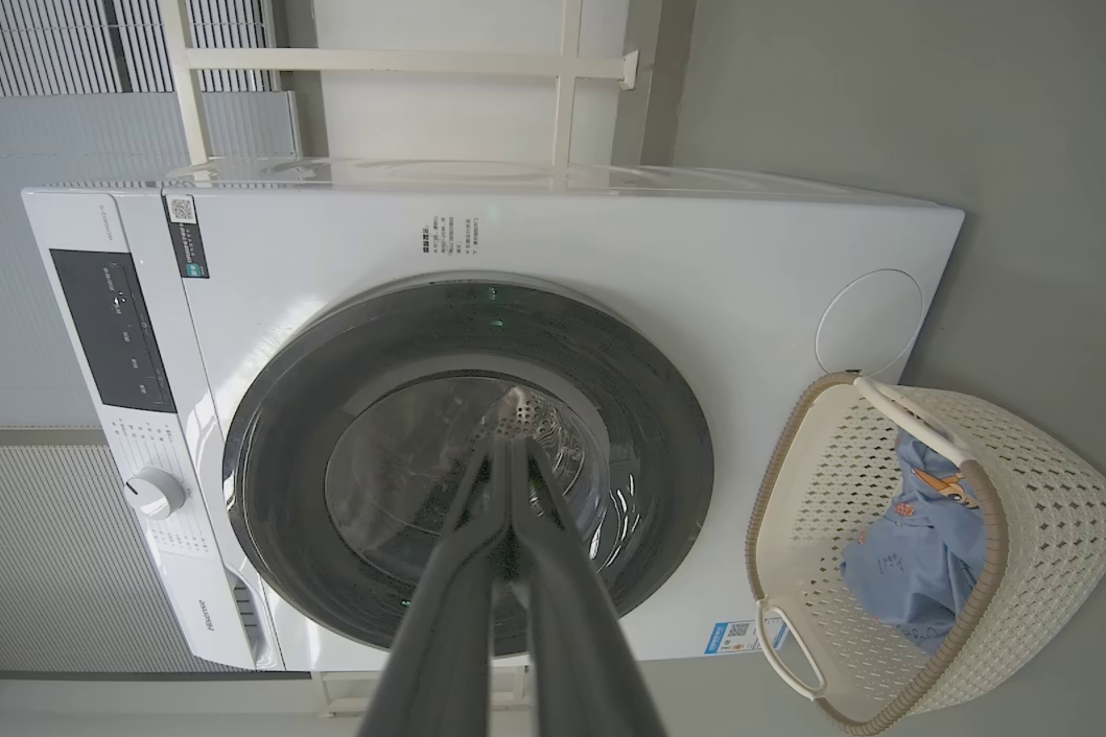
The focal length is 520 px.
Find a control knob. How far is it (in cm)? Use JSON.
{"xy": [156, 494], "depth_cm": 51.5}
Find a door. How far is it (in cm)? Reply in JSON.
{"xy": [663, 442], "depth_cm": 45.8}
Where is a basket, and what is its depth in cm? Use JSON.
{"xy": [1059, 513], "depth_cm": 30.6}
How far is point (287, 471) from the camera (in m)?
0.475
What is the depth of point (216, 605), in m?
0.613
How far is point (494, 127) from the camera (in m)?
1.121
